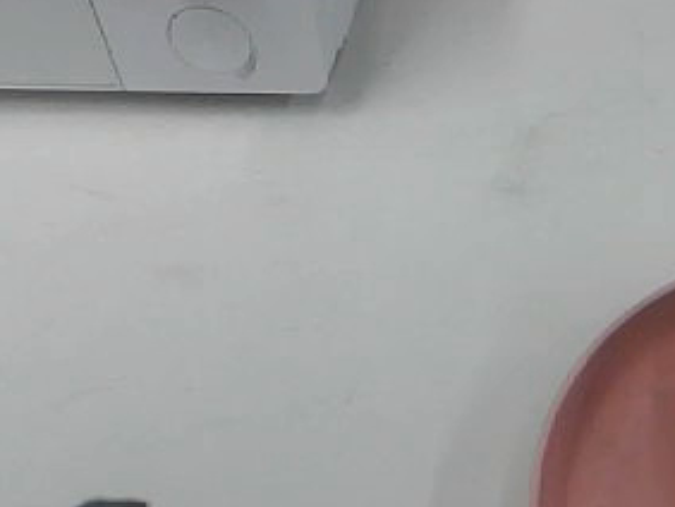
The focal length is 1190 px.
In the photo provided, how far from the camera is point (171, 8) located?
1.690 feet

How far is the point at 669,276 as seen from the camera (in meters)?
0.46

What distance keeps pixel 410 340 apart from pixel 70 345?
0.13m

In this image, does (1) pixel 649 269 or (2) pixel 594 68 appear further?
(2) pixel 594 68

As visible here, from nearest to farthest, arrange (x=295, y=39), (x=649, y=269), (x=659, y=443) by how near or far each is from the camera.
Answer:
1. (x=659, y=443)
2. (x=649, y=269)
3. (x=295, y=39)

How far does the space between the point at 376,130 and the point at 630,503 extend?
220 millimetres

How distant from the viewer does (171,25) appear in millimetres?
523

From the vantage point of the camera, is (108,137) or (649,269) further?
(108,137)

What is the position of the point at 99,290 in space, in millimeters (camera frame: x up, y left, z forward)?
(-15, 95, 498)

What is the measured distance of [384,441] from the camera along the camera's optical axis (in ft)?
1.40

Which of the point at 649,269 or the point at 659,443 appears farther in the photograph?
the point at 649,269

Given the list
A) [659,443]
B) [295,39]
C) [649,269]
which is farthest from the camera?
[295,39]

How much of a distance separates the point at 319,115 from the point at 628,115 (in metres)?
0.14

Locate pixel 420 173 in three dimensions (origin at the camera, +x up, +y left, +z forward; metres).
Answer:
(0.035, -0.036, 0.516)

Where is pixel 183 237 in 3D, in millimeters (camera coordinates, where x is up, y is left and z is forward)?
(6, 64, 512)

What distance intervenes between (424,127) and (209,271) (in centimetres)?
11.8

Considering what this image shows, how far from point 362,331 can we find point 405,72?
0.511 ft

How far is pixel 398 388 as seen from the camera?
1.445ft

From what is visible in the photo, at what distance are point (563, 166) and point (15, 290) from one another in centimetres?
23.1

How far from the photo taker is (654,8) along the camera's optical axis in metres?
0.57

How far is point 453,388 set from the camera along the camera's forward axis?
436 mm

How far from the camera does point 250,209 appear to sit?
0.52 meters

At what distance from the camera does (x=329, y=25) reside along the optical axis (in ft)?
1.74
